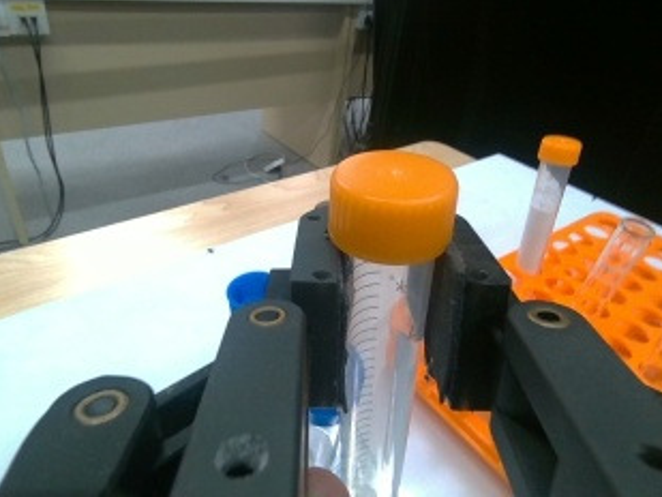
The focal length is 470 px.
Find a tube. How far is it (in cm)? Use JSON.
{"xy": [560, 148], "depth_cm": 25.7}
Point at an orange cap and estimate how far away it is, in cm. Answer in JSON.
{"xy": [386, 234], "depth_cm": 7.8}
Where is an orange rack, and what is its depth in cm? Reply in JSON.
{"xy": [639, 309], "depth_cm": 27.5}
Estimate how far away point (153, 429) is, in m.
0.06
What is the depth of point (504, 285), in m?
0.08
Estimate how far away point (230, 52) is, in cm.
150.5
